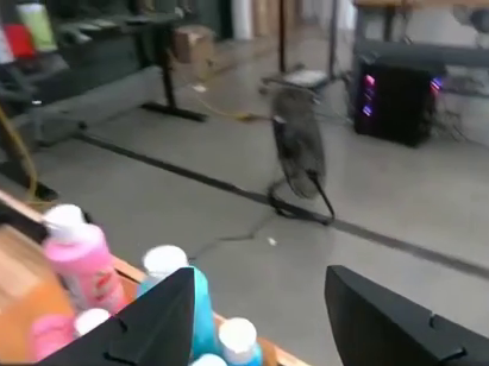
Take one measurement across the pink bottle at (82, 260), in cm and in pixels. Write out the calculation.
Actual span: about 4.4 cm
Endpoints: (58, 273), (108, 248)
Span in the image = sqrt((108 - 58)^2 + (273 - 248)^2) = 56 px
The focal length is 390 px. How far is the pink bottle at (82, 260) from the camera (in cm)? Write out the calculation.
Distance = focal length * actual span / span in the image = 390 * 4.4 / 56 = 30.6 cm
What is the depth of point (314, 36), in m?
4.31
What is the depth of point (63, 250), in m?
0.31
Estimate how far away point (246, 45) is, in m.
4.89
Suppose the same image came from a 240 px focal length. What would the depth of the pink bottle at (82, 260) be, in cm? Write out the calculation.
Distance = focal length * actual span / span in the image = 240 * 4.4 / 56 = 18.9 cm
